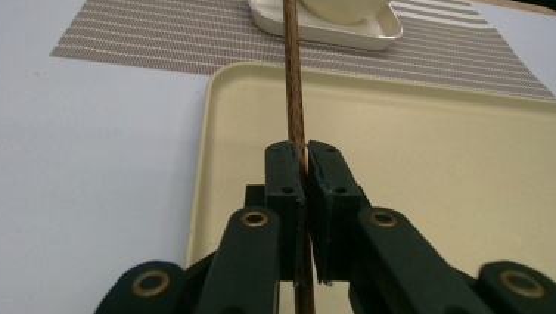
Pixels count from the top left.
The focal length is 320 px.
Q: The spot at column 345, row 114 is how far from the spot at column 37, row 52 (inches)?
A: 8.7
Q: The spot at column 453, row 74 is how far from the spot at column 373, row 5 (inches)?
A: 4.0
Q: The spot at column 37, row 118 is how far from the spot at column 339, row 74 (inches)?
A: 8.0
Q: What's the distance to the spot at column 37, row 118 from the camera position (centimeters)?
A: 18.0
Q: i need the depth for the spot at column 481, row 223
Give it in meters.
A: 0.198
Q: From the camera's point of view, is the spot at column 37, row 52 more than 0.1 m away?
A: Yes.
